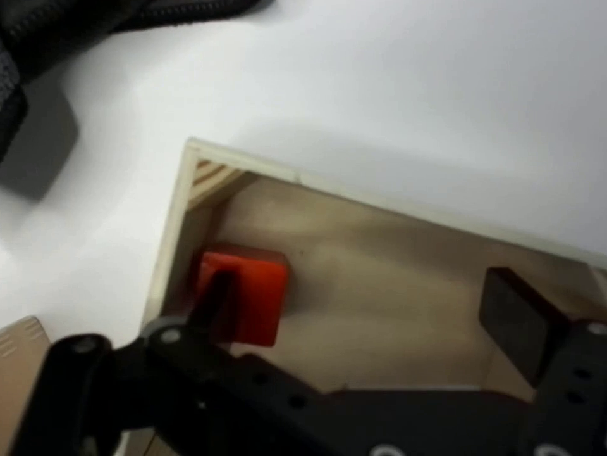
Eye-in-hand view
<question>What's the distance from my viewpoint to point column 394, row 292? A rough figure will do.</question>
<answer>It's roughly 0.19 m from the lens.</answer>
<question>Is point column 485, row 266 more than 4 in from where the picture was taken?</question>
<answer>Yes</answer>
